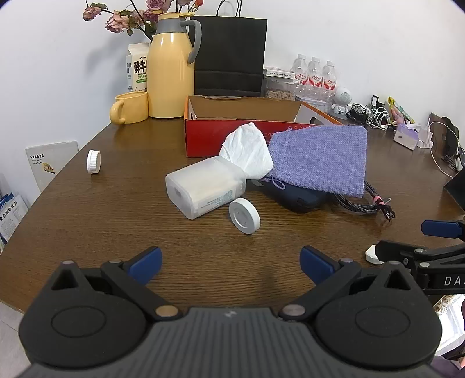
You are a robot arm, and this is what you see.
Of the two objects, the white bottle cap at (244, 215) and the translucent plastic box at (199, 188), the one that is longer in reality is the translucent plastic box.
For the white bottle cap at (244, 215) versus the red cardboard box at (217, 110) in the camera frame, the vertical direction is down.
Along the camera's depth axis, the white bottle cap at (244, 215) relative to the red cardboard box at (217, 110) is closer.
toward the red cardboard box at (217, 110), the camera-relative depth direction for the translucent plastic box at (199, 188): farther
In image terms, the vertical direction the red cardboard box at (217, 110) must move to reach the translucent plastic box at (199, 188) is down.
